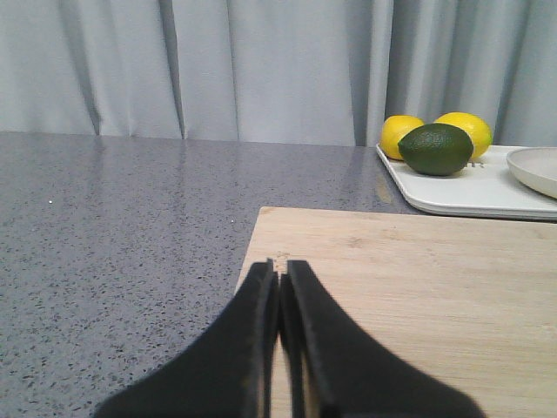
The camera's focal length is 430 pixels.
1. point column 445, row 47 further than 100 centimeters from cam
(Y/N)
N.
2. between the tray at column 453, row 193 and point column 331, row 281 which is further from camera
The more distant is the tray at column 453, row 193.
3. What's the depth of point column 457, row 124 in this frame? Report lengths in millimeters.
Approximately 587 millimeters.
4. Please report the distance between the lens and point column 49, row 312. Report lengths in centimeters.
It's 26.7 centimeters away.
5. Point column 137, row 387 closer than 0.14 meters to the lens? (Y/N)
Y.
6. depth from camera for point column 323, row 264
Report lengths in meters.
Close to 0.298 meters.
